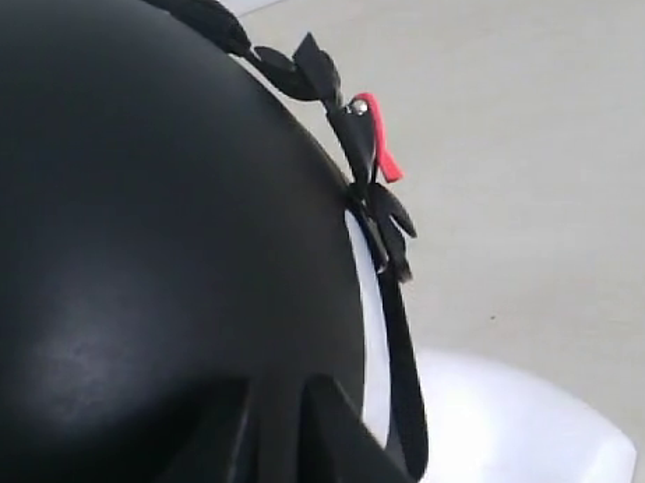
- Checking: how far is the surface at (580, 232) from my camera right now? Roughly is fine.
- roughly 44 cm
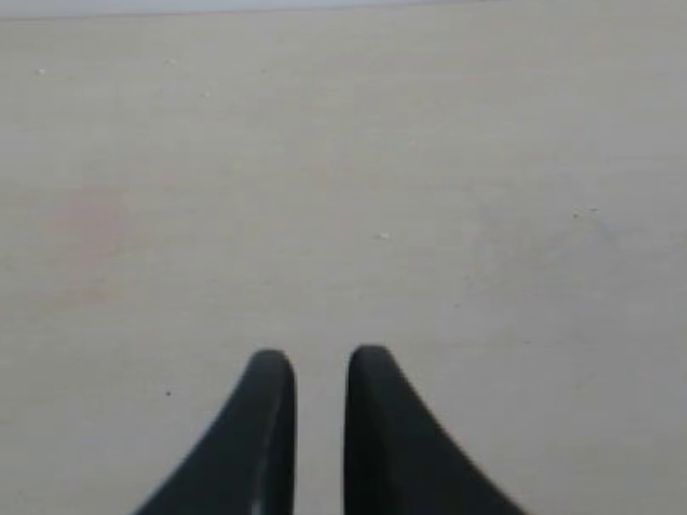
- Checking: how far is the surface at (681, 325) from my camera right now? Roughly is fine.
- roughly 39 cm
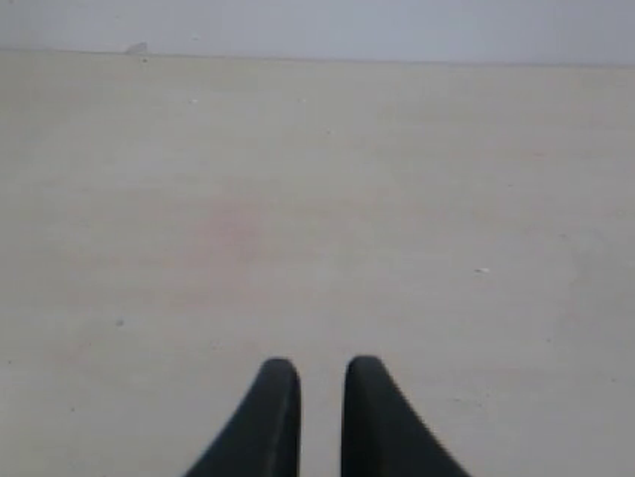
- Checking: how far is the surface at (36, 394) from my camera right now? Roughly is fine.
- roughly 36 cm
